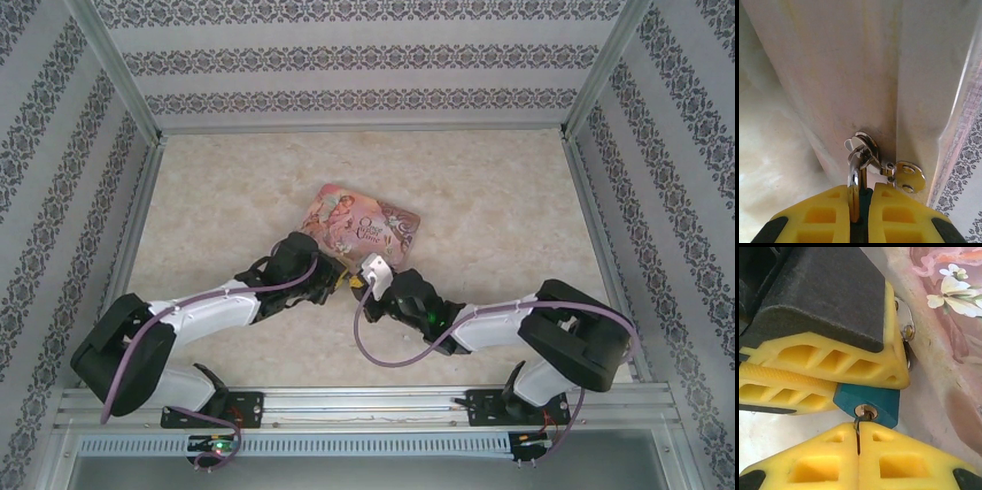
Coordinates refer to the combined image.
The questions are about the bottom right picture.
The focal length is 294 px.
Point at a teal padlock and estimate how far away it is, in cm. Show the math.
Location: (873, 400)
Edge pixels: (833, 401), (898, 409)
Apparent size = sqrt((898 - 833)^2 + (409 - 401)^2) = 65 px
Physical size: about 2.4 cm
Distance from the camera = focal length * physical size / apparent size = 294 * 2.4 / 65 = 10.9 cm
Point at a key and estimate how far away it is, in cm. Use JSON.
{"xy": [858, 429], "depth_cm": 8.4}
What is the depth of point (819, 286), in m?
0.077
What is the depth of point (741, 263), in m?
0.073
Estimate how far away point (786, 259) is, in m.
0.085
